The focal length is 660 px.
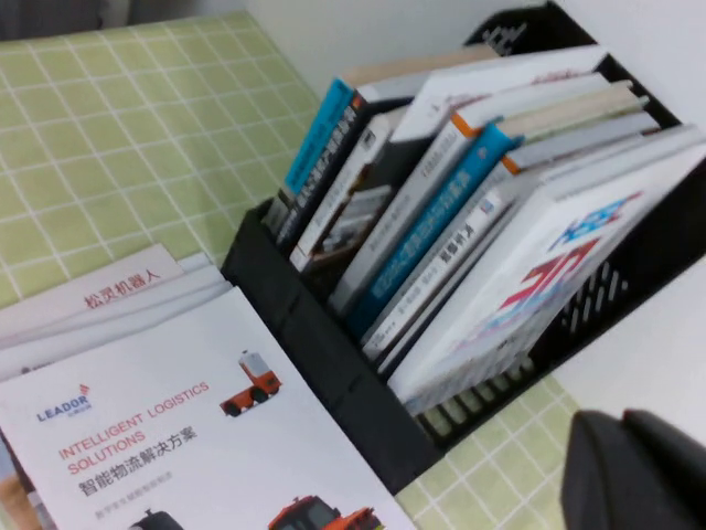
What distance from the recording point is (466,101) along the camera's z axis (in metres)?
0.430

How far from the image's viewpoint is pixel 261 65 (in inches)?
29.80

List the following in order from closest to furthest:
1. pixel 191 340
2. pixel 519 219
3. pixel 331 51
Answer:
pixel 519 219, pixel 191 340, pixel 331 51

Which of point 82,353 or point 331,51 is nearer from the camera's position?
point 82,353

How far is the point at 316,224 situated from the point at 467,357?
15.7 cm

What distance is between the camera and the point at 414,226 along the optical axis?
466mm

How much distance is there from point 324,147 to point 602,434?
0.382 meters

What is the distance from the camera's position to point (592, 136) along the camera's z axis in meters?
0.448

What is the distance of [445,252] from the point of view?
42.5 centimetres

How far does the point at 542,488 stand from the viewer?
588 mm

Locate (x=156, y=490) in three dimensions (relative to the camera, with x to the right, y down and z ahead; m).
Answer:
(-0.124, 0.144, 0.443)

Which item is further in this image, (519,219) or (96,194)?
(96,194)

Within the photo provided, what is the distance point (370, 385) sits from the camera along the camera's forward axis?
48.7 cm

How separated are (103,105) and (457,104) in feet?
1.197

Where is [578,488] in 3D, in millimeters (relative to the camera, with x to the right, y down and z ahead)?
(37, 34, 107)

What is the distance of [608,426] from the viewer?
0.342ft

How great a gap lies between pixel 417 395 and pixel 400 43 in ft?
1.243

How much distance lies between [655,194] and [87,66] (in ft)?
1.710

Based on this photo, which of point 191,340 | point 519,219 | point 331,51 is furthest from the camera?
point 331,51

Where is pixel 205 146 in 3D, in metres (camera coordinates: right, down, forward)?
(-0.135, -0.124, 0.653)

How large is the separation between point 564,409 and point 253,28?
548mm

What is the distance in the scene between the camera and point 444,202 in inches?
17.26

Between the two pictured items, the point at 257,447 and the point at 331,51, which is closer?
the point at 257,447
